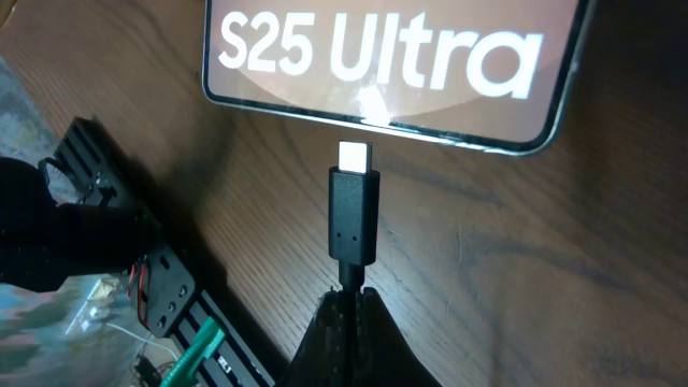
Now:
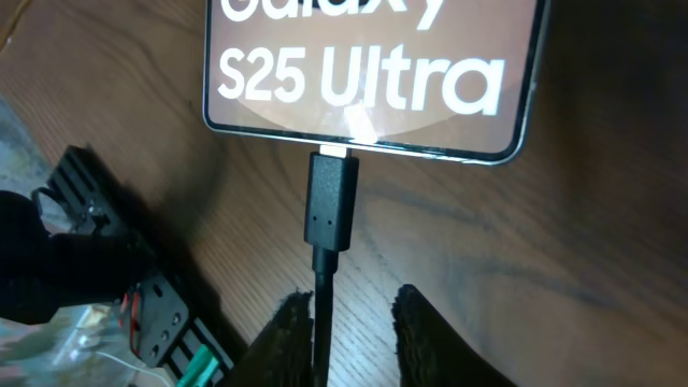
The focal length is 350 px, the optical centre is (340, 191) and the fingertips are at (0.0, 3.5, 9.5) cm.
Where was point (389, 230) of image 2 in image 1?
[399, 206]
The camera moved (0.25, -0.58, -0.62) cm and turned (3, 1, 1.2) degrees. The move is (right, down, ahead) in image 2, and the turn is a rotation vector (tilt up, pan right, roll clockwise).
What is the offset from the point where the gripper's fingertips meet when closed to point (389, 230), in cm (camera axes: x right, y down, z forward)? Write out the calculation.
In image 1: (399, 206)
Lens distortion: small
Without the rotation = (399, 206) rotated by (-3, -1, -1.2) degrees = (393, 223)
Disparity in y = 223 - 230 = -7 px, too small to triangulate
Depth by eye ≈ 26.4 cm
Right of the camera = (x - centre x) × depth / focal length = (389 - 340) × 26.4 / 350 = 3.7 cm
Down from the camera = (y - centre y) × depth / focal length = (230 - 191) × 26.4 / 350 = 2.9 cm
From the fingertips = (right, down, depth) - fingertips = (3.7, 2.9, 26.4) - (0.0, 3.5, 9.5) = (3.7, -0.6, 16.9) cm
Is that point where the fingertips would close? no
